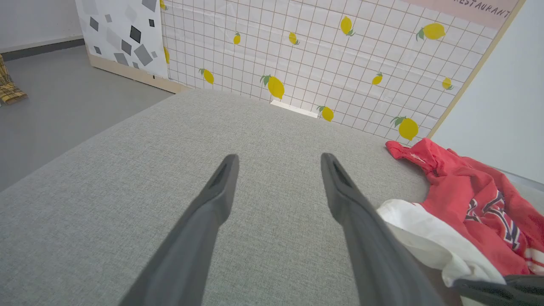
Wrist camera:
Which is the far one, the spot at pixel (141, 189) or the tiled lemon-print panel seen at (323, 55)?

It's the tiled lemon-print panel seen at (323, 55).

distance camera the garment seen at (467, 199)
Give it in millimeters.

The garment seen at (467, 199) sits about 238 mm away.

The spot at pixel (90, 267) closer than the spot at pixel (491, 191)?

yes

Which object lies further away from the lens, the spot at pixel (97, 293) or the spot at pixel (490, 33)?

That would be the spot at pixel (490, 33).

